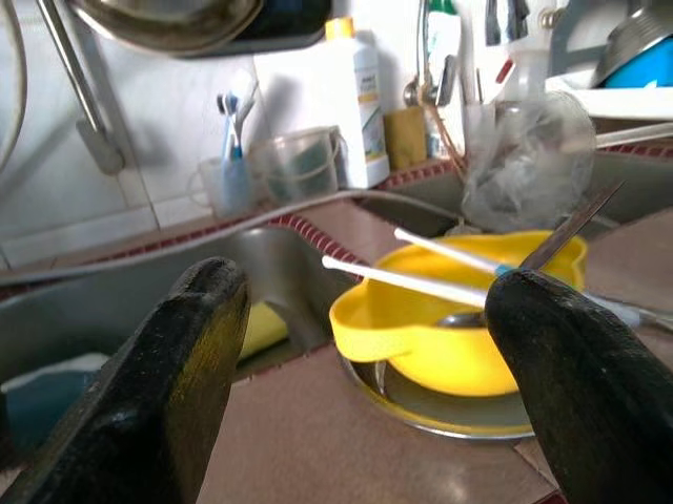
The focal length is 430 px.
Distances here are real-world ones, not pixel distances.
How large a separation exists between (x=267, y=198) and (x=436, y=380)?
43.0 cm

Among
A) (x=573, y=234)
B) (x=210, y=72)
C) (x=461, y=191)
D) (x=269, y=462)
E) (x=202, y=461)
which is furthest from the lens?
(x=461, y=191)

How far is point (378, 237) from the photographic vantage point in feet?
1.48

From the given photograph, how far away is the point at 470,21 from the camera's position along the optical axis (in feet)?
2.31

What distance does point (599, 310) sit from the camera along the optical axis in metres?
0.07

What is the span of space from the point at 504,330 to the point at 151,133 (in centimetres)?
58.3

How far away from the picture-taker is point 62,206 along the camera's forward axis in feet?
1.82

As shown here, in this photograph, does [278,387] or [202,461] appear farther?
[278,387]

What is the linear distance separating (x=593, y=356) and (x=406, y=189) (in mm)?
599

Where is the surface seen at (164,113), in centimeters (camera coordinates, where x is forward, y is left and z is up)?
(57.0, 23.2, 18.3)

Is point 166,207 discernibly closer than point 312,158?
No

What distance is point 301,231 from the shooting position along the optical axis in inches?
20.57

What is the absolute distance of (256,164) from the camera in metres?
0.56

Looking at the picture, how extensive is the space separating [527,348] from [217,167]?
530 mm

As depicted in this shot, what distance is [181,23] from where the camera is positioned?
487 mm

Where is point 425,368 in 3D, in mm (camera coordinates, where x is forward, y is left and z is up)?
(195, -41, -55)

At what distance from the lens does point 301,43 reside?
0.60 m
